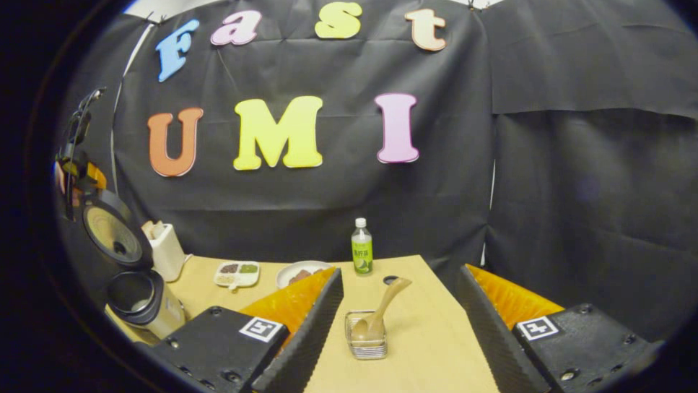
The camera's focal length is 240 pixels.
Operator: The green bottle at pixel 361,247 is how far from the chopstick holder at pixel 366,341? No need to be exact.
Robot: approx. 346 millimeters
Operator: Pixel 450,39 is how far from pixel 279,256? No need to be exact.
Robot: approx. 1414 millimeters
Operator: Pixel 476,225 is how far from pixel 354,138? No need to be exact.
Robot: approx. 730 millimeters
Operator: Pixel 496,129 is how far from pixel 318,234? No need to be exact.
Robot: approx. 972 millimeters
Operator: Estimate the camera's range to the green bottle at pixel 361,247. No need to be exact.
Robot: approx. 677 millimeters
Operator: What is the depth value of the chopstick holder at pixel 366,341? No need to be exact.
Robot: approx. 363 millimeters
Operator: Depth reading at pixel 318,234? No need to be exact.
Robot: approx. 918 millimeters
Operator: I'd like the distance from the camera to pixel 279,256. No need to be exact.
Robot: approx. 913 millimeters
